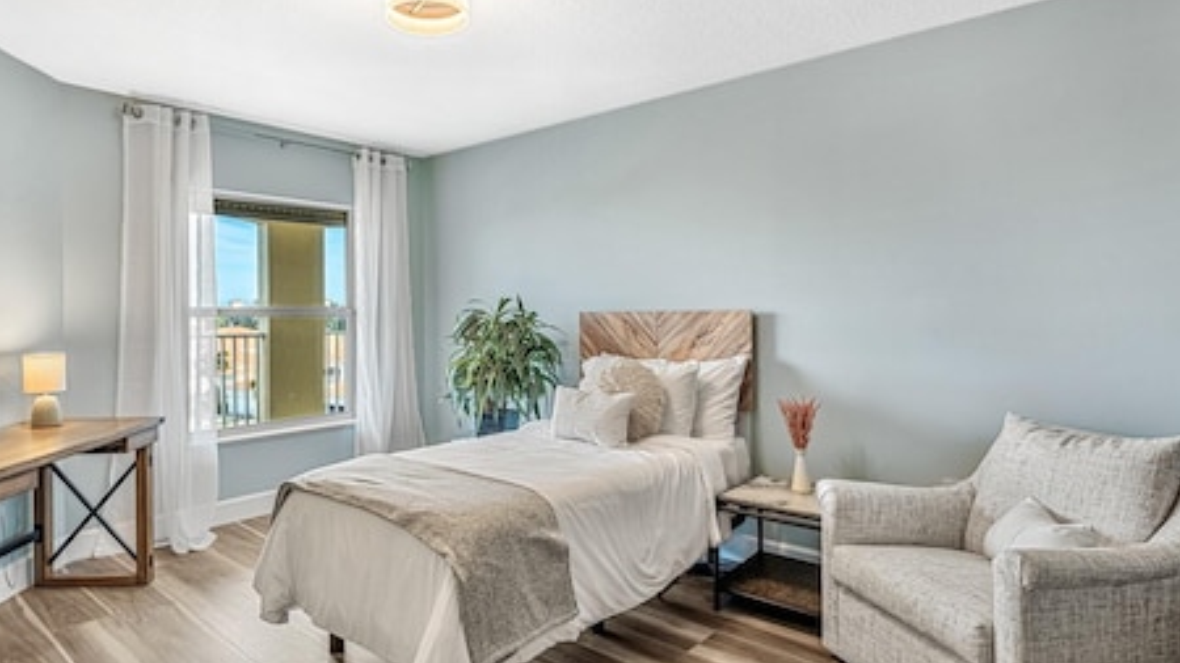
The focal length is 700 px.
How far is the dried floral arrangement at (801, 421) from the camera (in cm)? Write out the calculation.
Edge pixels: (798, 397), (798, 450)
Real size ≈ 24.2 cm
Size in pixels = 450 - 397 = 53 px
Depth = focal length * real size / size in pixels = 700 * 24.2 / 53 = 319.6 cm
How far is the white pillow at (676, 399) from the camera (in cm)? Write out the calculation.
Edge pixels: (669, 360), (669, 435)
Real size ≈ 37.9 cm
Size in pixels = 435 - 360 = 75 px
Depth = focal length * real size / size in pixels = 700 * 37.9 / 75 = 353.7 cm
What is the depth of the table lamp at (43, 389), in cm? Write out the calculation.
Edge pixels: (43, 351), (43, 428)
Real size ≈ 34.9 cm
Size in pixels = 428 - 351 = 77 px
Depth = focal length * real size / size in pixels = 700 * 34.9 / 77 = 317.3 cm
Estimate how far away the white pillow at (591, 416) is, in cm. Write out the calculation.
Edge pixels: (551, 412), (628, 422)
Real size ≈ 37.2 cm
Size in pixels = sqrt((628 - 551)^2 + (422 - 412)^2) = 78 px
Depth = focal length * real size / size in pixels = 700 * 37.2 / 78 = 333.8 cm
